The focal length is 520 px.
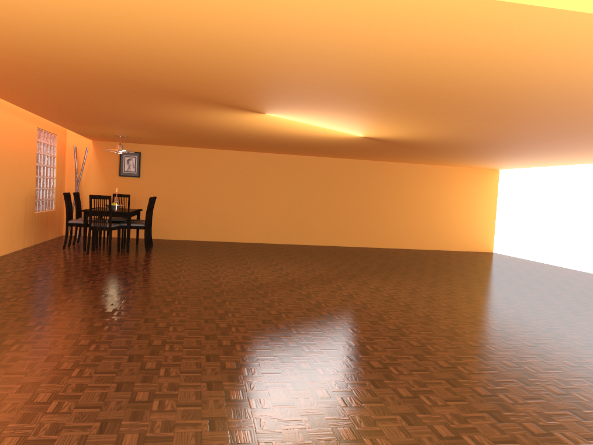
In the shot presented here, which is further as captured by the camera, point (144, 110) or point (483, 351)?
point (144, 110)

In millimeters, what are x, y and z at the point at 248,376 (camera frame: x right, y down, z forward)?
(-249, 796, 2674)

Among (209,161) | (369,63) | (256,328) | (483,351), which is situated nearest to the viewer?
(369,63)

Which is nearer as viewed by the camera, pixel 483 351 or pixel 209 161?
pixel 483 351

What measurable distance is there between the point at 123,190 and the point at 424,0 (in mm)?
8237

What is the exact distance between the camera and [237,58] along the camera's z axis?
2.99 m

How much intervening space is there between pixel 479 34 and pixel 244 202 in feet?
25.2

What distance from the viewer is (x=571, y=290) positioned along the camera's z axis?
20.5 ft

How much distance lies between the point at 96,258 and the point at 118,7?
4.89 meters

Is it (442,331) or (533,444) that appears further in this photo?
(442,331)

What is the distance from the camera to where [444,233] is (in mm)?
10567

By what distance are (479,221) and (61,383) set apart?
9627mm

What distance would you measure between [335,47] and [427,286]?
3871mm

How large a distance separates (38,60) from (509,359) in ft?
11.6

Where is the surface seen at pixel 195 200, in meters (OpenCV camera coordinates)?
(-1.87, -0.40, 9.61)

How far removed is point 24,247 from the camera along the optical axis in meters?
7.17

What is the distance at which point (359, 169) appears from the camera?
33.3 feet

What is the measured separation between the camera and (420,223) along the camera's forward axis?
10.5 m

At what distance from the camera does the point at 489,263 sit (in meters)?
8.67

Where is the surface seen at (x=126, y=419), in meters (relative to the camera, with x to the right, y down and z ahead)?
(-0.69, 0.80, 2.10)

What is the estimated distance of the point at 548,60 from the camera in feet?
8.76

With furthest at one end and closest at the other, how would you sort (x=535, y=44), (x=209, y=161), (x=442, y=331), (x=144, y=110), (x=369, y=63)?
1. (x=209, y=161)
2. (x=144, y=110)
3. (x=442, y=331)
4. (x=369, y=63)
5. (x=535, y=44)

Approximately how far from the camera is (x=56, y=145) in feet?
28.1
